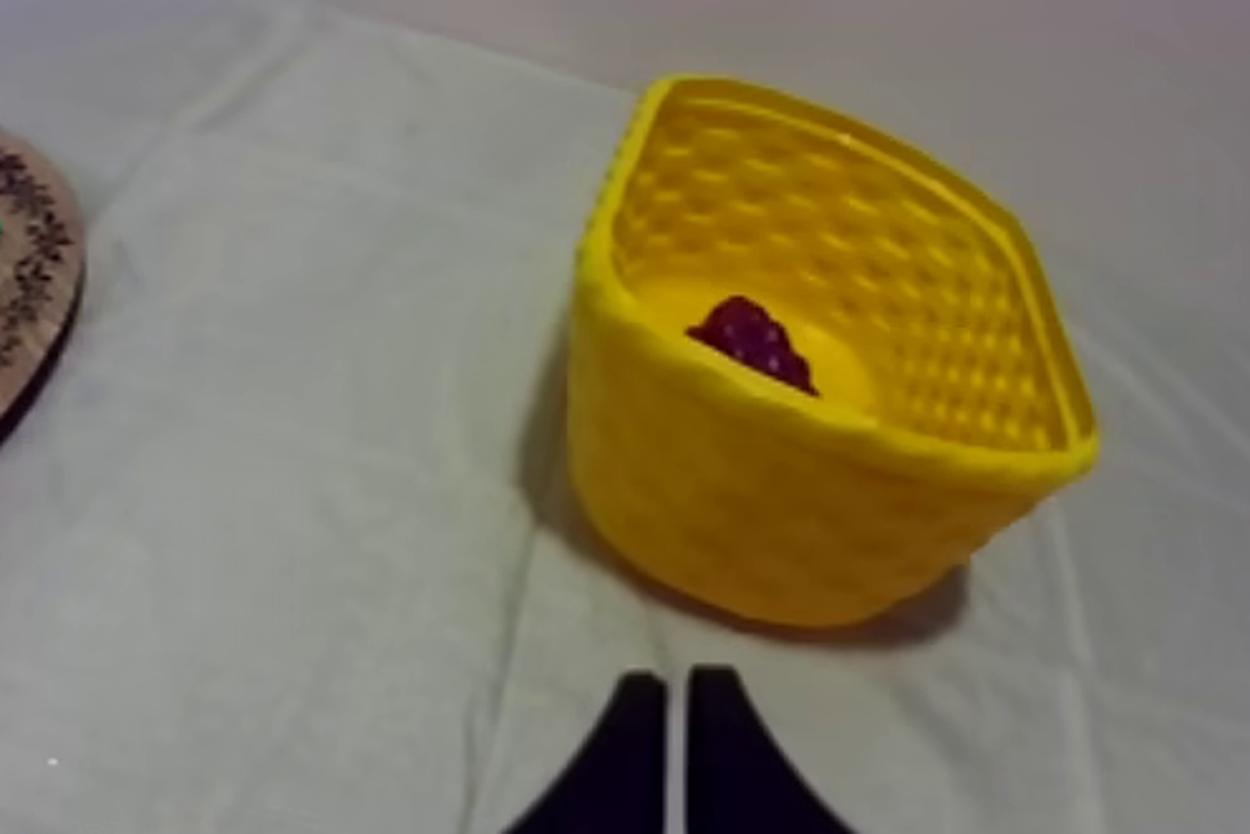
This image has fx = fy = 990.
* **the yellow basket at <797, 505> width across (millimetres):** 160
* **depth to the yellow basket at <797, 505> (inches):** 11.4
